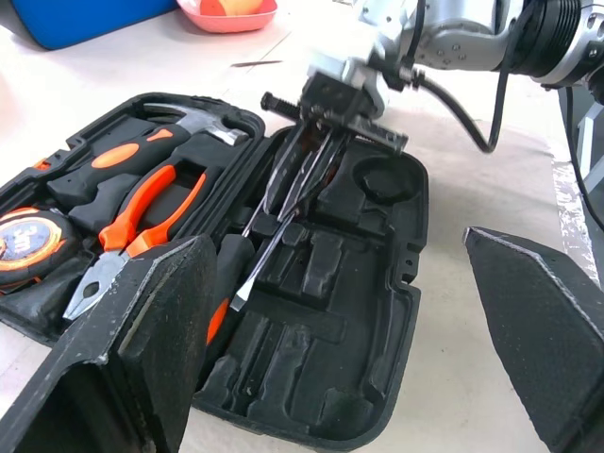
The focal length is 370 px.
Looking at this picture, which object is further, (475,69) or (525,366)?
(475,69)

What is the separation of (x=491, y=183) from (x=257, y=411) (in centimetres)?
28.8

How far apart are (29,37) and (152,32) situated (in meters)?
0.143

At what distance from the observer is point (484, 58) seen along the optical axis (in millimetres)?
265

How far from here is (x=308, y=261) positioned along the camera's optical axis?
23.8 centimetres

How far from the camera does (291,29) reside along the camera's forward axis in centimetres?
54.9

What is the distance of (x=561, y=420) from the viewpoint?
0.064 metres

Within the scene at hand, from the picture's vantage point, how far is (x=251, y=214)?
253 mm

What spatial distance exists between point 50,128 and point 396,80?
0.303 meters

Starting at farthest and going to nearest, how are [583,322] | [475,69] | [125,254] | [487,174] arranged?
[487,174], [475,69], [125,254], [583,322]

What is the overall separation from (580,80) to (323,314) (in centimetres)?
25.0

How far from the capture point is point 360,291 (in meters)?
0.234

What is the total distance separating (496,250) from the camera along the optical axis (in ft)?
0.286

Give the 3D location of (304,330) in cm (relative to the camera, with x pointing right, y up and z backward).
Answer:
(0.1, -5.8, -21.2)

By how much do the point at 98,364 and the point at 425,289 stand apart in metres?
0.233

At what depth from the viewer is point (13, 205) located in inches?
9.65

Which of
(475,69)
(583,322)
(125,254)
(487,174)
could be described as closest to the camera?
(583,322)

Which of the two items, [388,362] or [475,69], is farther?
[475,69]

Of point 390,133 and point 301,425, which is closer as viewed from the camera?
point 301,425

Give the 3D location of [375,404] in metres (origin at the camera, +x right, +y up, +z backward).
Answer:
(0.037, -0.090, -0.188)

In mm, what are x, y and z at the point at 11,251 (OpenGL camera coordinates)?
(-168, -14, -212)

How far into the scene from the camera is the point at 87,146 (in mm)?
287

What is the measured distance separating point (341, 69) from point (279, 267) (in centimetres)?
12.7
